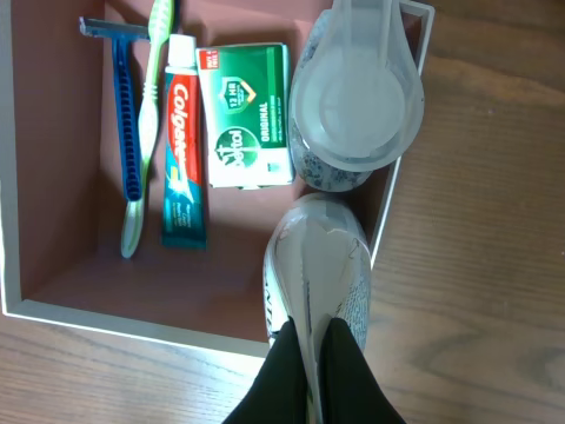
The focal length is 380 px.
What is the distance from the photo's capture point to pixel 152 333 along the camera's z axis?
0.722ft

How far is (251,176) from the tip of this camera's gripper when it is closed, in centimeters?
16.9

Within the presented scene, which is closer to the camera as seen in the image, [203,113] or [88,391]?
[203,113]

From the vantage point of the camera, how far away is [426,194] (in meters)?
0.272

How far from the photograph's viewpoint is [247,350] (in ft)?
0.723

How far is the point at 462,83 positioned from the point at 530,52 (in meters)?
0.048

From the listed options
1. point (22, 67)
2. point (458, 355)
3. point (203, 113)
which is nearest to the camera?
point (22, 67)

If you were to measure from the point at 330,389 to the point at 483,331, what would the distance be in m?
0.294

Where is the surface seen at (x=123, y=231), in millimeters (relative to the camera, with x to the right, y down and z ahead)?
(-116, 14, 290)

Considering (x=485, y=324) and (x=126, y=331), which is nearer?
(x=126, y=331)

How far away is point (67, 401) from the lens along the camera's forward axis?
0.357 m

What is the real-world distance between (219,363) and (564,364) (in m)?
0.293

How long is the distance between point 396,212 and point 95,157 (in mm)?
218

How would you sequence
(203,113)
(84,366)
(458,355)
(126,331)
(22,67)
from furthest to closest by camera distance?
(84,366), (458,355), (203,113), (126,331), (22,67)

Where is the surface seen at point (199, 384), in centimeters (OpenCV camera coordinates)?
(-7.1, 15.0, 34.0)

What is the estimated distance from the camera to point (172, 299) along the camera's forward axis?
10.09 inches

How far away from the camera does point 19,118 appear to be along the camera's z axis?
0.651 ft

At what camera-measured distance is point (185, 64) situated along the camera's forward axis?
0.241 metres

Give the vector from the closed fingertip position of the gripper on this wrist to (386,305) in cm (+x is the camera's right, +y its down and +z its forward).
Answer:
(7.6, 4.1, 20.7)

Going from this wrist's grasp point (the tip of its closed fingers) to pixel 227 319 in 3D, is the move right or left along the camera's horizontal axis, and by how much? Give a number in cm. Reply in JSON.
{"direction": "left", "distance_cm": 4.2}

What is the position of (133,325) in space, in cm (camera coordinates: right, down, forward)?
(-8.4, 6.5, 22.5)

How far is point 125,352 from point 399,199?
0.261 m

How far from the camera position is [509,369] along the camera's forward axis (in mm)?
308

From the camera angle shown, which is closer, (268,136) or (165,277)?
(268,136)

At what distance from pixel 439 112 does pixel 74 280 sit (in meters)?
0.268

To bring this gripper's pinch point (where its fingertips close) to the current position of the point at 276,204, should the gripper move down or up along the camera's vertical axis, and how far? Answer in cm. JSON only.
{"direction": "up", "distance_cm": 4.0}

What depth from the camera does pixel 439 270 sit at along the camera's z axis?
11.35 inches
